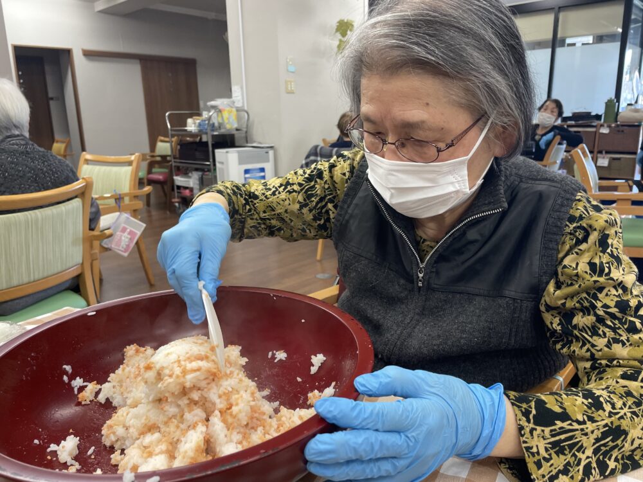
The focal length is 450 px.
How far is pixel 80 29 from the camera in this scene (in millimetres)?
7426

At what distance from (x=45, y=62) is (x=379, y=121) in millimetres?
8974

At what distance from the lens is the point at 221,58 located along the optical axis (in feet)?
30.5

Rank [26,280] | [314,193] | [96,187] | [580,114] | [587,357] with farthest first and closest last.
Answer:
[580,114] → [96,187] → [26,280] → [314,193] → [587,357]

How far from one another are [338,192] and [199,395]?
68 centimetres

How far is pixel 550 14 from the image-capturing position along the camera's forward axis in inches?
300

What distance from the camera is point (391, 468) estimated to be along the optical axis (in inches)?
22.1

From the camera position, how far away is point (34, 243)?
60.9 inches

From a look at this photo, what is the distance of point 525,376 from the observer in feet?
2.95

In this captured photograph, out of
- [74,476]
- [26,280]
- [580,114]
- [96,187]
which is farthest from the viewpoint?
[580,114]

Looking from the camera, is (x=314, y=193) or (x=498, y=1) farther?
(x=314, y=193)

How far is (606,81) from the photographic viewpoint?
731 centimetres

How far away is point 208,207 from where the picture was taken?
1.06 m

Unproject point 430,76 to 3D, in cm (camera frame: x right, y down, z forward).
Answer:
(18, -27, 75)

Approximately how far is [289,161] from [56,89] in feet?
17.9

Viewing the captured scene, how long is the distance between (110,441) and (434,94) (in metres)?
0.74

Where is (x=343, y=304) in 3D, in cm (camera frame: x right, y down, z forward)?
(5, 16, 111)

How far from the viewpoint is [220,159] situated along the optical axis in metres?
4.86

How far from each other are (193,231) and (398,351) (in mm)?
484

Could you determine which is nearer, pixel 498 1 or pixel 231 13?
pixel 498 1

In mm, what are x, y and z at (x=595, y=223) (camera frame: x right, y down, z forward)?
(472, -29, 780)

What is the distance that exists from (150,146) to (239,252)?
5480 mm
